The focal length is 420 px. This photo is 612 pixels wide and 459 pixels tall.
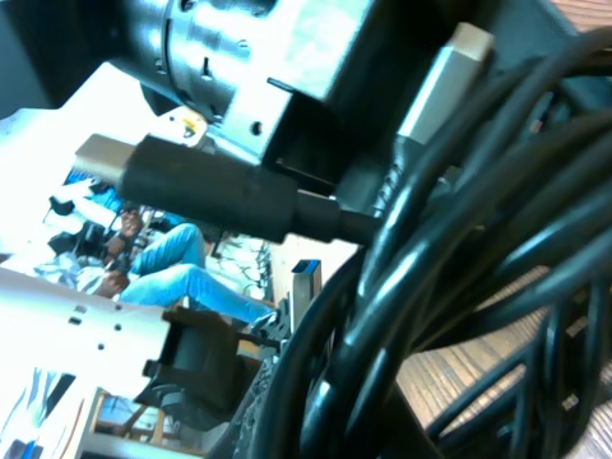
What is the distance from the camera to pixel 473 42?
0.083 m

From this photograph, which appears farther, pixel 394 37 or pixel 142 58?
pixel 142 58

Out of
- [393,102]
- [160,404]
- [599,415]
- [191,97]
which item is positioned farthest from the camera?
[160,404]

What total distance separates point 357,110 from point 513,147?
1.42 inches

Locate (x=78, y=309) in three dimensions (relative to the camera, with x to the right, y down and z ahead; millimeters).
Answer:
(-173, 61, 330)

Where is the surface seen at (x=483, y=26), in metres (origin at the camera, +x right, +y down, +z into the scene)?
(0.038, -0.043, 0.084)

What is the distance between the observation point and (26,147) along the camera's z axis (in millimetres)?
3175

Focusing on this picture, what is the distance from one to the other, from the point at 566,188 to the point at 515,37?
0.037 metres

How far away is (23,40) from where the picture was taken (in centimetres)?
12.9

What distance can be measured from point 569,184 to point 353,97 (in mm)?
47

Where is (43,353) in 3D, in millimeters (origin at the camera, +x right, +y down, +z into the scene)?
(-193, 92, 321)

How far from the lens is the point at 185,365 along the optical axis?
34.5 centimetres

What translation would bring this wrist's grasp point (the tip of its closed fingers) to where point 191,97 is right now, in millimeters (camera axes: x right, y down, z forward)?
(-44, -77, 43)

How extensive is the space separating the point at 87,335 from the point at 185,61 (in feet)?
0.887

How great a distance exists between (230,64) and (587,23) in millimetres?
391

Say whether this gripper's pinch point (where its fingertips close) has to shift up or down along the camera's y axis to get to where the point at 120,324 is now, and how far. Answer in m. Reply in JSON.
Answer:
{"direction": "down", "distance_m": 0.041}

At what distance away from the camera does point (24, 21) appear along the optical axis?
4.99 inches

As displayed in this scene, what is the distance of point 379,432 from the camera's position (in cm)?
6.3

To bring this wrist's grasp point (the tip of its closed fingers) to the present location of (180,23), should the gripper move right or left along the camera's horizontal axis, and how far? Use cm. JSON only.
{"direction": "left", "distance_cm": 4.4}

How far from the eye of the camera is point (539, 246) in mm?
73

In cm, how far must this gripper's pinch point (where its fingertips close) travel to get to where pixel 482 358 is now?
23.4

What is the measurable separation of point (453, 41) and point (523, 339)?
0.811ft

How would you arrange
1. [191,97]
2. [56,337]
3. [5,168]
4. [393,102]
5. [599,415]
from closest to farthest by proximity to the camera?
[393,102] < [191,97] < [599,415] < [56,337] < [5,168]

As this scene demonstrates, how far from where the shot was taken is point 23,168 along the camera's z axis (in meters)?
3.150

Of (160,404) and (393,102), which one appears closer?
(393,102)

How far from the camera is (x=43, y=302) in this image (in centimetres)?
32.0
